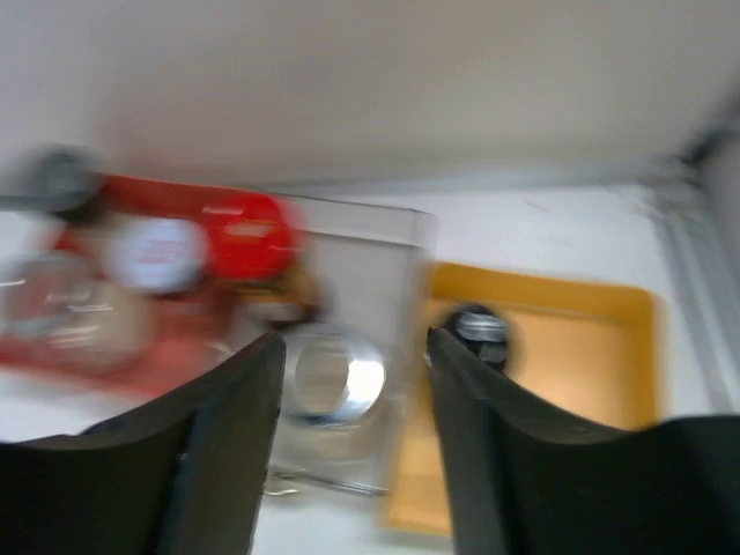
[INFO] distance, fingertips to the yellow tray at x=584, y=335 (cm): 30.5
